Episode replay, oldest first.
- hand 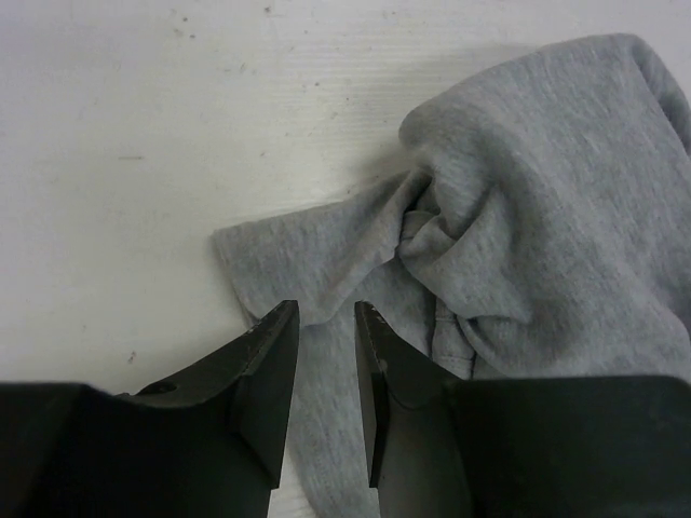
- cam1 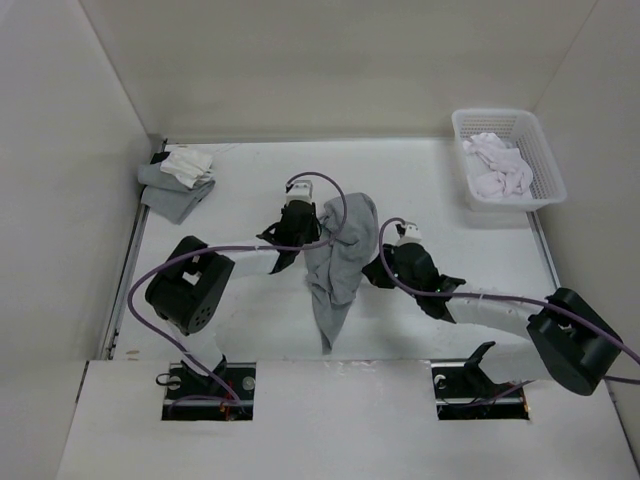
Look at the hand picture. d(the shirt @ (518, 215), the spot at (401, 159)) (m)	0.076
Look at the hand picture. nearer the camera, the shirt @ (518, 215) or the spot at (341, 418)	shirt @ (518, 215)
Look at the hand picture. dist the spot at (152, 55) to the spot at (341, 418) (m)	0.188
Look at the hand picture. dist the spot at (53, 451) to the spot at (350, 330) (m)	0.168
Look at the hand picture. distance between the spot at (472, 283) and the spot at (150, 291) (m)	0.135
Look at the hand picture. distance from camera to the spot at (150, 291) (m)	0.182
